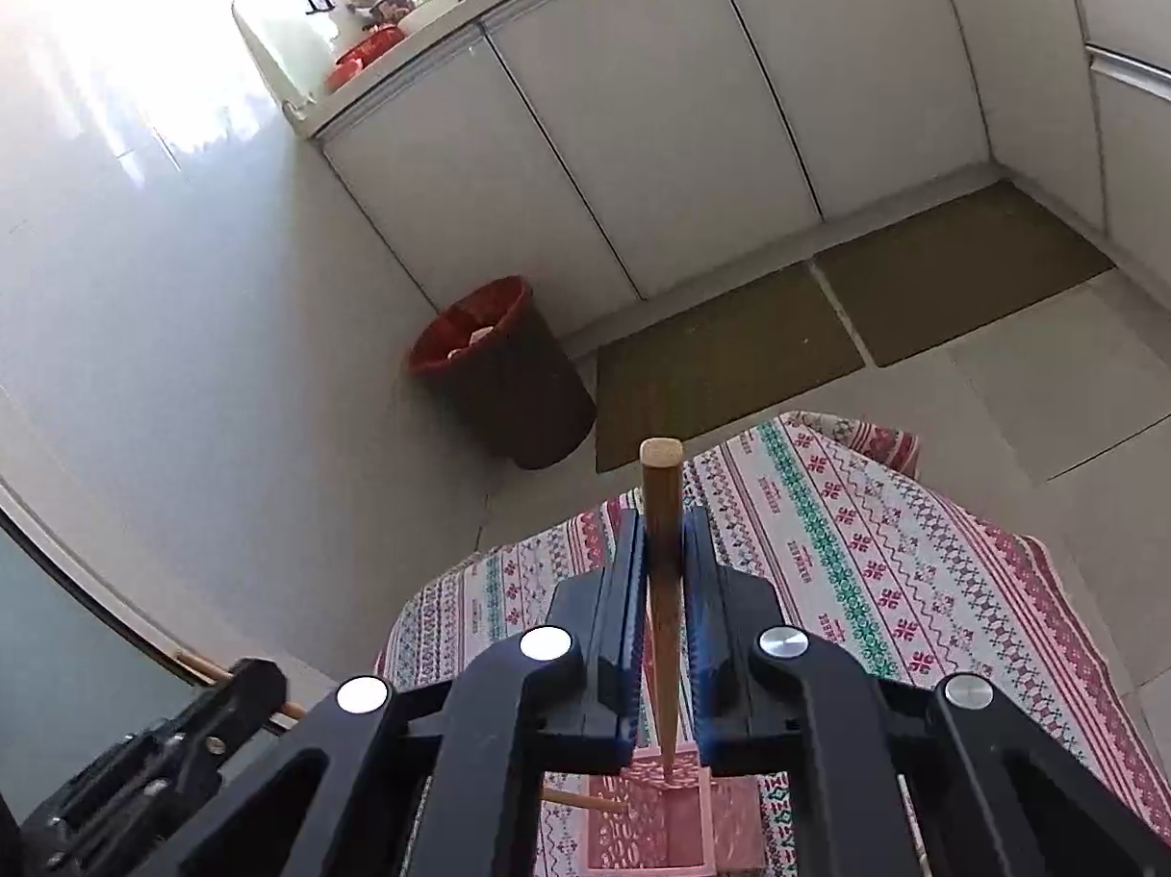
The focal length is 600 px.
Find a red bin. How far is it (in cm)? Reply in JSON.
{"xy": [512, 384], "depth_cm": 99.4}
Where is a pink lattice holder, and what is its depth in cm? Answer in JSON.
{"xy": [715, 831], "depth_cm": 23.7}
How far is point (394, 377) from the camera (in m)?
0.98
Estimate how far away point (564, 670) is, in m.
0.07
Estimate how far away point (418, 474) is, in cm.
94.4
